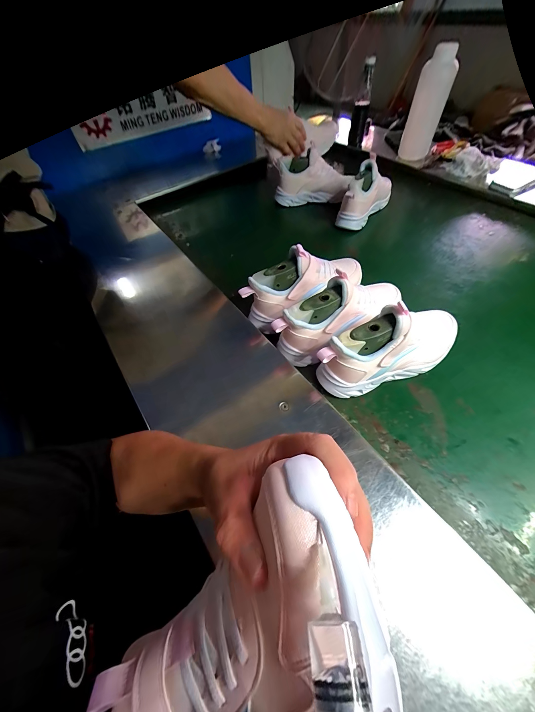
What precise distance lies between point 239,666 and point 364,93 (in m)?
1.233

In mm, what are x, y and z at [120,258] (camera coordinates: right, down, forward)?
(-621, -413, 1092)

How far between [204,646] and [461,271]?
0.715 meters

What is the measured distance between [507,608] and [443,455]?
15.6 centimetres

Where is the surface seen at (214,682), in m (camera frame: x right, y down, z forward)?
(-0.028, 0.169, 0.134)

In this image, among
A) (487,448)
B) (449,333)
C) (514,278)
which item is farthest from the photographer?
(514,278)

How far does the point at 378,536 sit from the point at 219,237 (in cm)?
111.8

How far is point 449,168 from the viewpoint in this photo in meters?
0.761

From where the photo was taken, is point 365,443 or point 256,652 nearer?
point 256,652

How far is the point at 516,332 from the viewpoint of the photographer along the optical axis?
47.2 cm

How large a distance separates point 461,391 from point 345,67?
1.359 metres

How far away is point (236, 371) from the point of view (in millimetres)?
1147

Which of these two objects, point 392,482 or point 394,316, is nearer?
point 392,482

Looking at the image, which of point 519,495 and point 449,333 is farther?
point 449,333

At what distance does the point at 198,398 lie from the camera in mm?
1174

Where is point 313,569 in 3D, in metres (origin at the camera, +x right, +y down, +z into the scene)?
(0.018, 0.085, 0.103)

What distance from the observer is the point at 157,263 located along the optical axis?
3.824 ft

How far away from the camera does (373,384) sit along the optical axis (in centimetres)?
41.4

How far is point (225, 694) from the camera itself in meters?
0.131

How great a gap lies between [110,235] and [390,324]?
1.034 meters

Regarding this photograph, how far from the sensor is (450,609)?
0.858 feet

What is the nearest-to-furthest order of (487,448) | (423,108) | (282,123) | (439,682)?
1. (439,682)
2. (487,448)
3. (282,123)
4. (423,108)

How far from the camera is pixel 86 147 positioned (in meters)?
0.782
